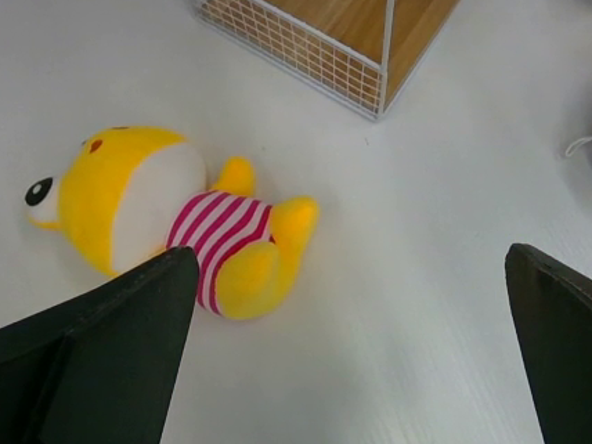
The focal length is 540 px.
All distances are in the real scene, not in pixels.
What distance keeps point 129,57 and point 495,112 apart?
0.325m

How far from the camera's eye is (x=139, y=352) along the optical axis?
0.379 ft

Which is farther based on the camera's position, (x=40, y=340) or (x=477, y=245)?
(x=477, y=245)

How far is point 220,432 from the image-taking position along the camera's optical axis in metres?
0.396

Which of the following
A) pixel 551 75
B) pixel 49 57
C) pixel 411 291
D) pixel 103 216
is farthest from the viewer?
pixel 49 57

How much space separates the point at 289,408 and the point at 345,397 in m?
0.040

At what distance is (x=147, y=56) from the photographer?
19.10 inches

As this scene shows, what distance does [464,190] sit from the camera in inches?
16.82

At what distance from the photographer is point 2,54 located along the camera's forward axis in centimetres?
49.8

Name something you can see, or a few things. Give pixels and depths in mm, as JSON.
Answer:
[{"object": "yellow toy", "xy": [159, 210], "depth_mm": 370}]

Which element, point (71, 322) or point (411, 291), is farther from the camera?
point (411, 291)

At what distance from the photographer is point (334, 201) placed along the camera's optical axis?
434mm

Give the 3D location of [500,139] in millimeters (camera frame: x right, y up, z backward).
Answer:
(171, 69, -436)

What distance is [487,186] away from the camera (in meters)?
0.426

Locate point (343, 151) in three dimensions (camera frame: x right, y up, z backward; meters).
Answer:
(0.040, 0.059, -0.445)

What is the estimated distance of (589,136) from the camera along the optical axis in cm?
43.0

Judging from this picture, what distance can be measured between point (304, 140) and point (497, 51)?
0.190 metres
